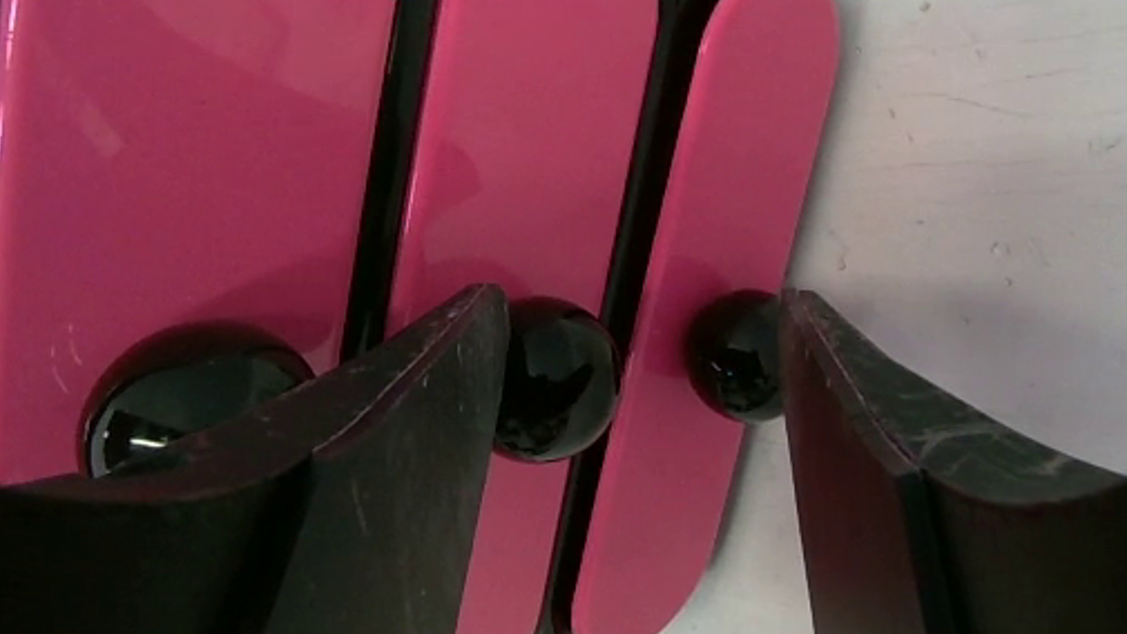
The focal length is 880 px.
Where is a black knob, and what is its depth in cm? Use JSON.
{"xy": [735, 360], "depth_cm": 19.7}
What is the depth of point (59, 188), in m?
0.111
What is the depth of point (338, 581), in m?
0.077
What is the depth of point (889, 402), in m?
0.091
